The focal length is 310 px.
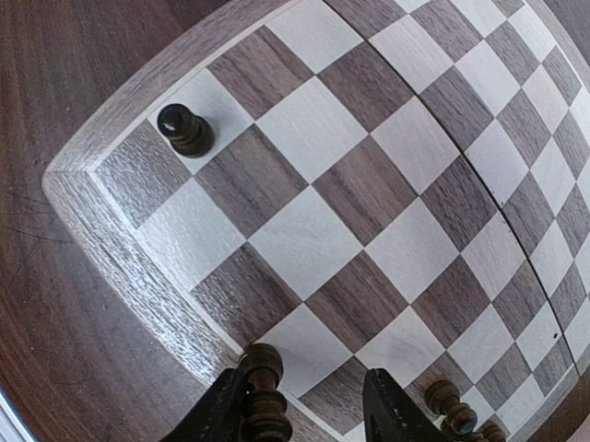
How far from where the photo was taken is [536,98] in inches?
4.80

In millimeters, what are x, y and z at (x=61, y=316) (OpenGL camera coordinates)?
(-126, -52, -126)

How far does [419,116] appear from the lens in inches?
4.53

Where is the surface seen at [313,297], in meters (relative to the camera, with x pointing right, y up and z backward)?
(0.005, -0.029, -0.113)

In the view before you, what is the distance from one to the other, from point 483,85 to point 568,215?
0.08m

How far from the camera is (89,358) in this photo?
0.418 feet

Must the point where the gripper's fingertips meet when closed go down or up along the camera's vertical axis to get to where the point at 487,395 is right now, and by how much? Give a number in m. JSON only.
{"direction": "down", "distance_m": 0.035}

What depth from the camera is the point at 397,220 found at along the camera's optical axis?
11.5 centimetres

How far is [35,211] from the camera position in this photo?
124mm

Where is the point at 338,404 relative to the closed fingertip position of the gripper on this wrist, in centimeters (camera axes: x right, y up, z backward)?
(1.5, -2.4, -2.2)

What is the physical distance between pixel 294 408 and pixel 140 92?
0.467 ft

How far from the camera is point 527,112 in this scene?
0.397ft

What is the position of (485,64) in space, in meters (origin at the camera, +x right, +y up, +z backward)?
(0.088, 0.073, -0.119)

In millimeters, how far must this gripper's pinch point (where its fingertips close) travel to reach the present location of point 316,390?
27

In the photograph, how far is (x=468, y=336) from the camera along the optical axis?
0.12m

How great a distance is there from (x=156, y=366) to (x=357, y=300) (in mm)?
103

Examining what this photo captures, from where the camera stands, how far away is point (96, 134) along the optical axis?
0.10m

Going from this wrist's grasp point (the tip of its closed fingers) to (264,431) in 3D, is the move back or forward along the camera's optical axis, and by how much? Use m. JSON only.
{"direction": "back", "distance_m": 0.020}

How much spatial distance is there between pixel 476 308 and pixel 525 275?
3.3 cm

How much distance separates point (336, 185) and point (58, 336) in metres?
0.16

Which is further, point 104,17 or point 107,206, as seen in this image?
point 104,17

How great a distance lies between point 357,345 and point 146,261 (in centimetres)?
8.8

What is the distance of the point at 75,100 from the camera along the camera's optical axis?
0.13 metres
